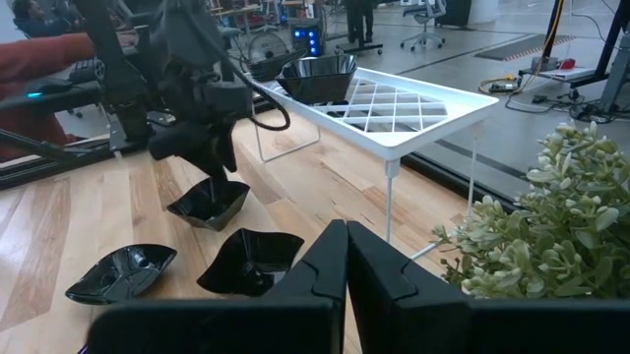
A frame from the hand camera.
If the plant were pushed to the right in the image, would it end up nearer the photo's centre? Answer in JSON.
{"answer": "no"}
If the gripper needs to reach the plant, does it go left or right from the camera's viewpoint? Answer in JSON.
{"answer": "right"}
If something struck the dark plate at (x=123, y=274) on its left as seen in the photo, would the dark plate at (x=123, y=274) move toward the middle or the edge of the frame? Answer in JSON.
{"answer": "the middle"}
